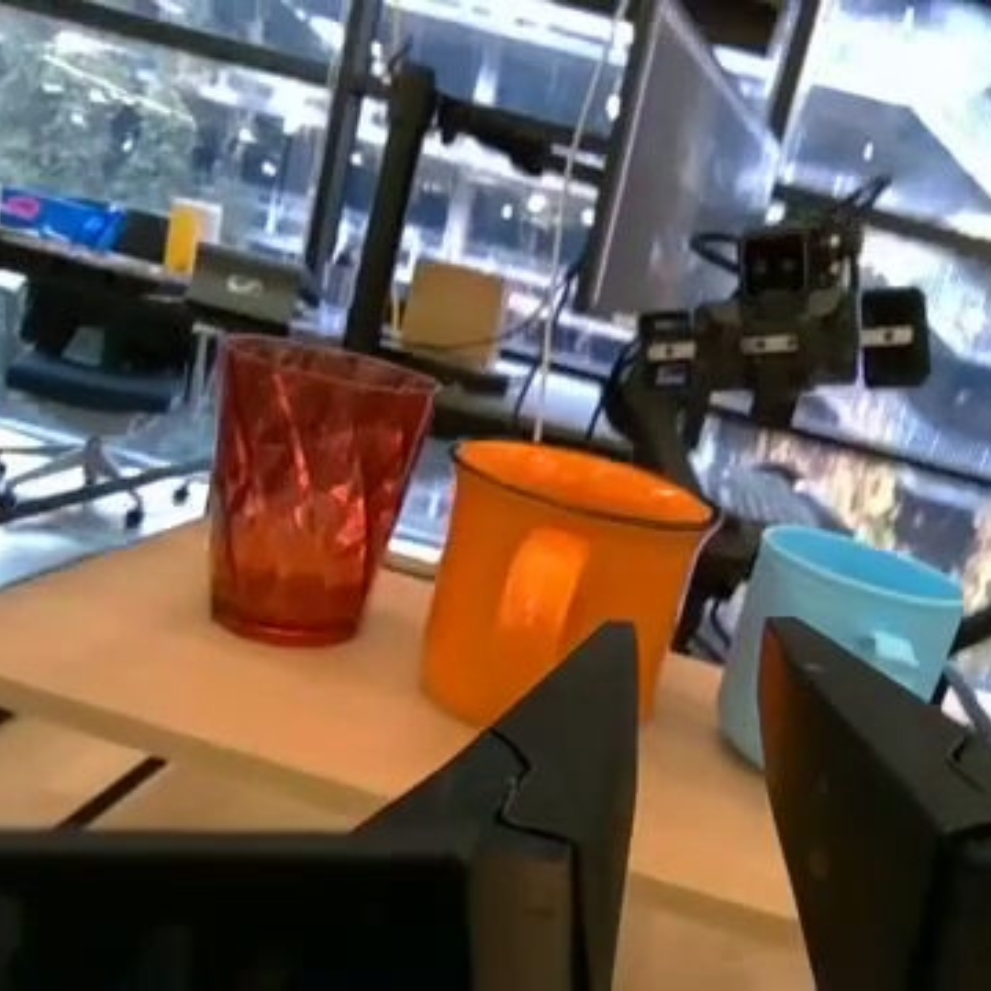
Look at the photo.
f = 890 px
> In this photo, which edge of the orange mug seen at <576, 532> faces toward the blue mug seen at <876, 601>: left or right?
Right
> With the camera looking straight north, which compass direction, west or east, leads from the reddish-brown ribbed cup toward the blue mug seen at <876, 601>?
East
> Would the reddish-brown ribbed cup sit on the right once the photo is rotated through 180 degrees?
Yes
